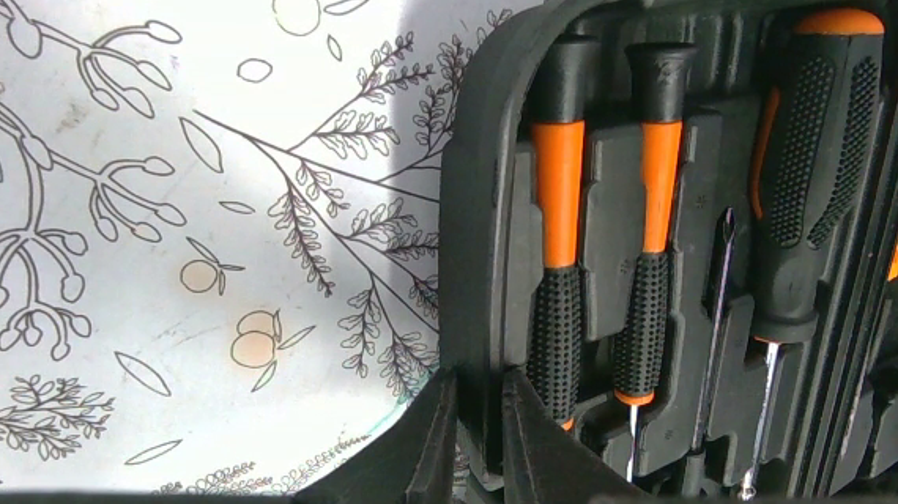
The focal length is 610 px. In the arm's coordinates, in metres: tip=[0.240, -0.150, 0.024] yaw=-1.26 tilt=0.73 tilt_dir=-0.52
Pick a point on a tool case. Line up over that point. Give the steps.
Tool case: at (864, 402)
Going straight down, the gripper lands at: (442, 354)
Error right in the image ≈ 0.181 m
Error up in the image ≈ -0.062 m
Image right, in the arm's axes = (cos(yaw), sin(yaw)) = (cos(-1.26), sin(-1.26)) = (0.306, -0.952)
Image up, in the arm's axes = (-sin(yaw), cos(yaw)) = (0.952, 0.306)
Move = error right * image right + error up * image up = 0.181 * (0.306, -0.952) + (-0.062) * (0.952, 0.306) = (-0.004, -0.191) m
New position = tip + move = (0.240, -0.150) + (-0.004, -0.191) = (0.236, -0.341) m
Distance to move = sqrt((-0.004)^2 + (-0.191)^2) = 0.191 m
Lined up to begin with (within 0.02 m)? 0.191 >= 0.02, so no
